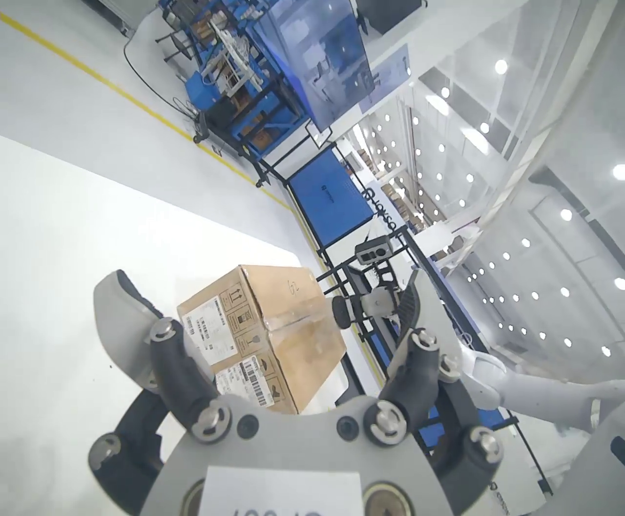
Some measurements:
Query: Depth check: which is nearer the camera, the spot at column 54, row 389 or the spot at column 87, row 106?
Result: the spot at column 54, row 389
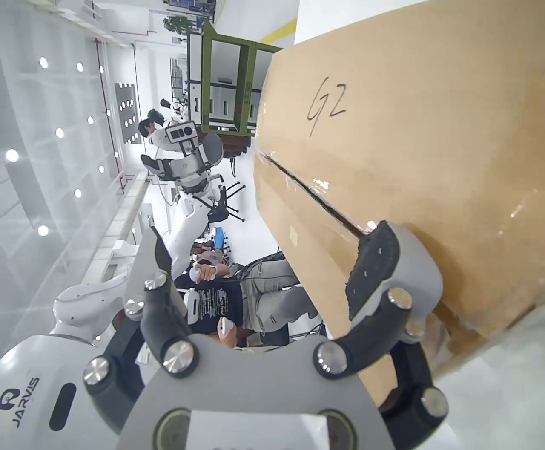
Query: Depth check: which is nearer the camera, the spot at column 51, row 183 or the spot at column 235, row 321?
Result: the spot at column 235, row 321
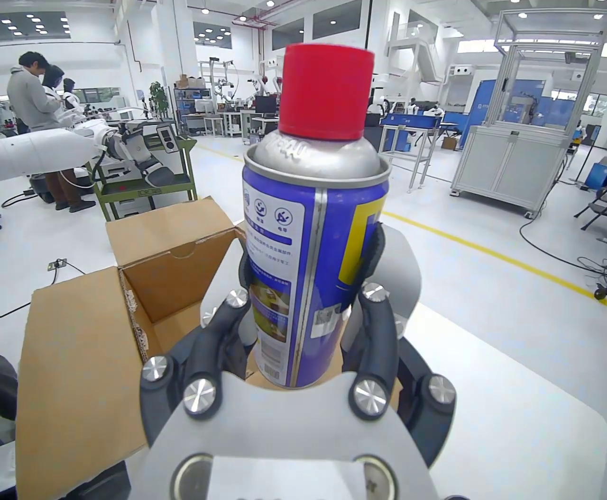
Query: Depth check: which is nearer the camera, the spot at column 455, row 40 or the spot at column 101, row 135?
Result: the spot at column 101, row 135
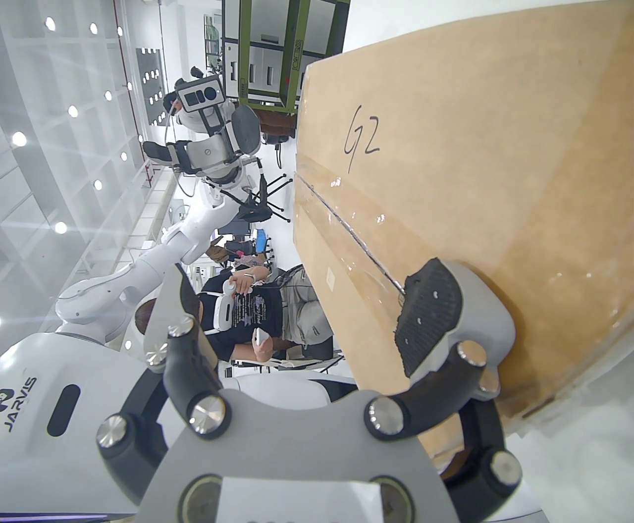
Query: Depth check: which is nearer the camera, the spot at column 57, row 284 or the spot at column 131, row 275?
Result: the spot at column 131, row 275
